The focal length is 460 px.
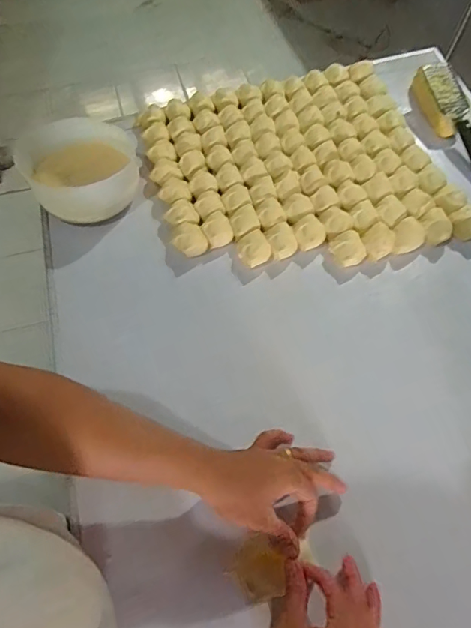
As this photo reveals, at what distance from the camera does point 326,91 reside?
80.0 cm

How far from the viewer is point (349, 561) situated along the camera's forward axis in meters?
0.513

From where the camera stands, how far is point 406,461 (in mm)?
612

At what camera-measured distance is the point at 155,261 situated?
0.687m

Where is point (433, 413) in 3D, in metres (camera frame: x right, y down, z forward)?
(0.264, 0.130, 0.626)

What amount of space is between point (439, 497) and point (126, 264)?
0.524m

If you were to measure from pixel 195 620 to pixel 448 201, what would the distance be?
2.109 feet

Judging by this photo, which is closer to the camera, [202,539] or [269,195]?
[202,539]

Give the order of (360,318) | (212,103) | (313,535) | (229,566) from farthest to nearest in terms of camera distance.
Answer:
1. (212,103)
2. (360,318)
3. (313,535)
4. (229,566)

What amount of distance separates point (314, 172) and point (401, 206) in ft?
0.471

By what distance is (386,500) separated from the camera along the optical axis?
59.6 centimetres

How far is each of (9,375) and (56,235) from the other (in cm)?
38.6

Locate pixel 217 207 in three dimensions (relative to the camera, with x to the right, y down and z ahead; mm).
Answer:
(-28, -168, 699)

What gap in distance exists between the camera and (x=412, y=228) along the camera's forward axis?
680mm

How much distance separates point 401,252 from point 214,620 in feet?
1.723

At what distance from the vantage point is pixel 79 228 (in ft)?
2.365

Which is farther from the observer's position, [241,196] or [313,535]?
[241,196]

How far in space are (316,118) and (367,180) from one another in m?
0.161

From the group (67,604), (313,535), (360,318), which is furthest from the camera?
(360,318)

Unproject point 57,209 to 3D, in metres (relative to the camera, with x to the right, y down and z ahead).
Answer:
(-0.275, -0.162, 0.686)

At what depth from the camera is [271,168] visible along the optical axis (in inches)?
28.41

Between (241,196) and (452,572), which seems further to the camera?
(241,196)

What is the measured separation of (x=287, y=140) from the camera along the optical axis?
2.439 ft
